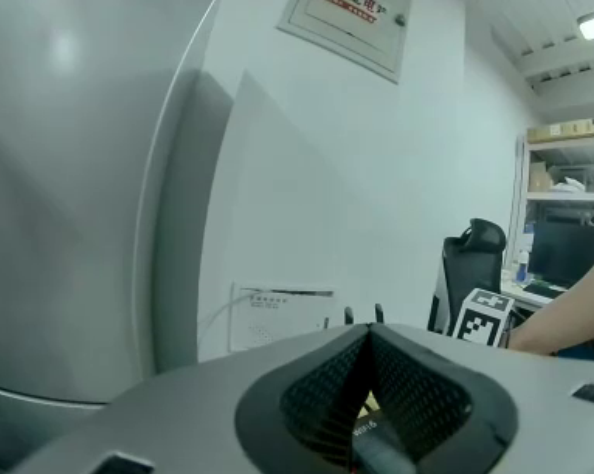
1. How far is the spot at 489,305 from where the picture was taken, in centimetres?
The spot at 489,305 is at a depth of 25.2cm.
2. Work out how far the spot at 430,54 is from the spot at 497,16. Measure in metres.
The distance from the spot at 430,54 to the spot at 497,16 is 1.368m.
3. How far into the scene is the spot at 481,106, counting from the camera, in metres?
The distance from the camera to the spot at 481,106 is 1.079m.
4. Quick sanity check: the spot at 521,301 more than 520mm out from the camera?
yes
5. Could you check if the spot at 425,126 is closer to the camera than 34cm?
no
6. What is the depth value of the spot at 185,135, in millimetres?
The distance between the lens and the spot at 185,135 is 597mm.
